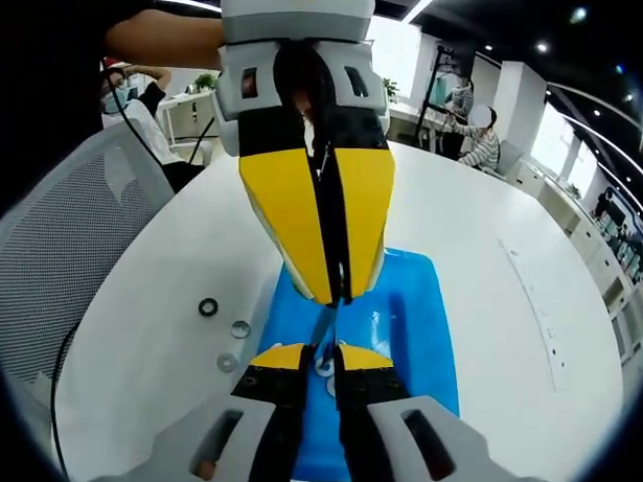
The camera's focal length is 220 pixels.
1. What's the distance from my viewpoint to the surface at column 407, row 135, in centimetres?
It's 230.9 centimetres away.
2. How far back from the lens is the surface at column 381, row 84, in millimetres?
80 millimetres.
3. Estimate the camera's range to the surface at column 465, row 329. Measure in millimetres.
It's about 181 millimetres away.
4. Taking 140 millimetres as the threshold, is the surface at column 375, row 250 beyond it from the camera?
Nope.
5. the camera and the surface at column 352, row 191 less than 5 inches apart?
Yep.
